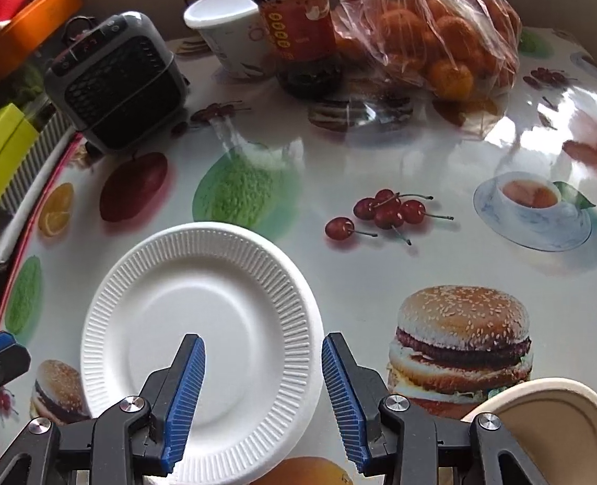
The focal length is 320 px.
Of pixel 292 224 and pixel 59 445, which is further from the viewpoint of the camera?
pixel 292 224

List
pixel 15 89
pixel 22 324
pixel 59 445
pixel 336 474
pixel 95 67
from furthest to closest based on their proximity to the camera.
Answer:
1. pixel 15 89
2. pixel 22 324
3. pixel 95 67
4. pixel 336 474
5. pixel 59 445

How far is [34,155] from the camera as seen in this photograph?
349 millimetres

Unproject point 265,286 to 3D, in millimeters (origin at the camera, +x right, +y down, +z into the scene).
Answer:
(-20, 26, 189)

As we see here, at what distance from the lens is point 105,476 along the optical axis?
0.043 meters

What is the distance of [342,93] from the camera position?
277mm

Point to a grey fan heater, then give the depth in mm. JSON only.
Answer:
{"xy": [115, 77], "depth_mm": 226}

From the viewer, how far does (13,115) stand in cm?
31.7

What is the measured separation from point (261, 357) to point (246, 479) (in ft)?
0.239

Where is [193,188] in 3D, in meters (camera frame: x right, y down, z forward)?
(-0.087, -0.046, 0.257)

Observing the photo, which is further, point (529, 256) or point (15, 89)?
point (15, 89)

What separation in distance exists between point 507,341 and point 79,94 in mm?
375

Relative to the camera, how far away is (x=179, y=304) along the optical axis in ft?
0.660

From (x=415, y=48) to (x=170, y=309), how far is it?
0.286 m

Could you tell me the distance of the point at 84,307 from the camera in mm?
227

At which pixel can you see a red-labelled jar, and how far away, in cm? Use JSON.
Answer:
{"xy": [293, 19], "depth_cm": 20.9}

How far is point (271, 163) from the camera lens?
25.1 centimetres

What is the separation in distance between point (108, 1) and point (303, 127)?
508 mm

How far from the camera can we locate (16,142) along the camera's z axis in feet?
1.109
